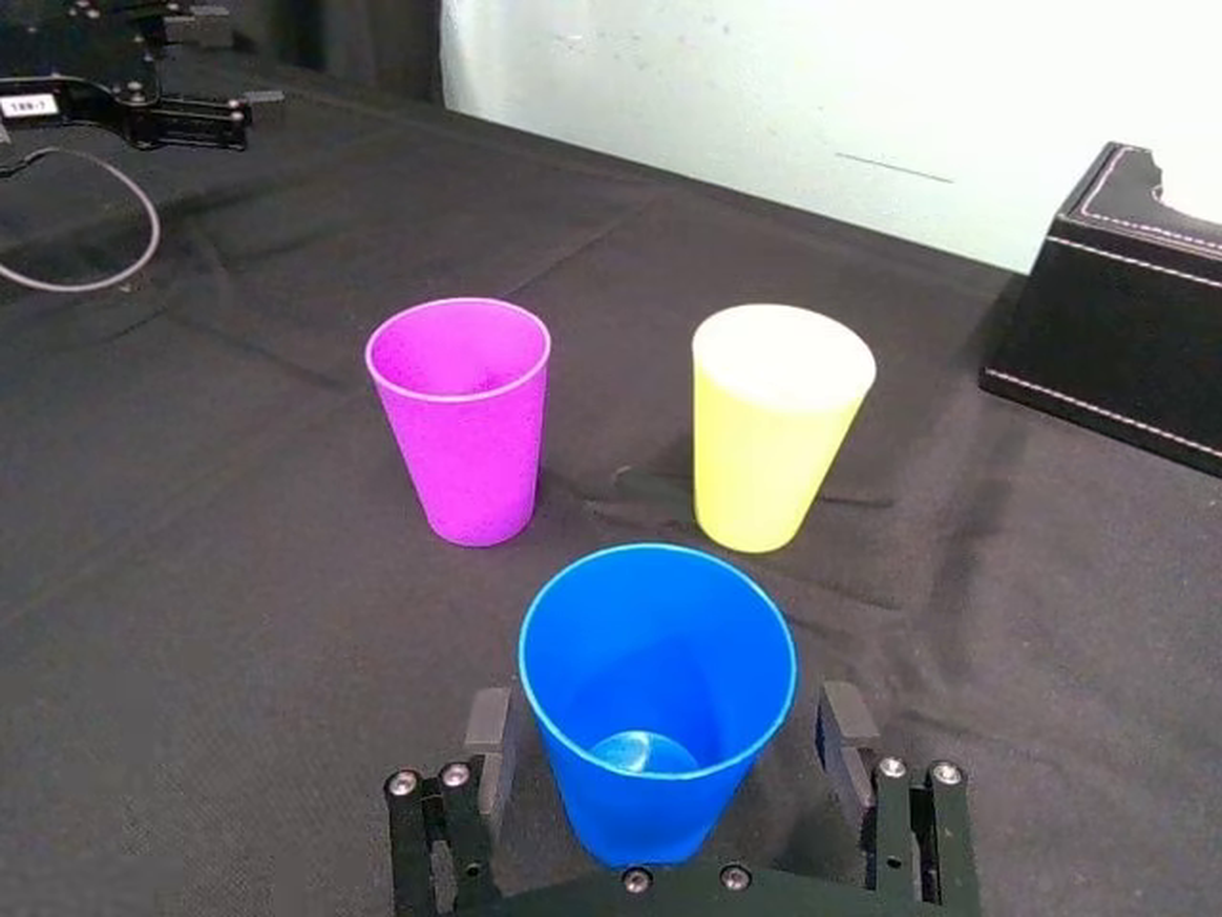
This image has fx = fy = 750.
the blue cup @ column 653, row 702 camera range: 23.4 centimeters
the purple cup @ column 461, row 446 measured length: 9.5 centimeters
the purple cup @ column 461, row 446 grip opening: 5.4 centimeters
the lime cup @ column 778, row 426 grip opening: 5.4 centimeters
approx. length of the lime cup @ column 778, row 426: 9.5 centimeters
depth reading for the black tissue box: 32.9 centimeters
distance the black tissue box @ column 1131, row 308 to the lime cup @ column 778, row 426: 20.1 centimeters
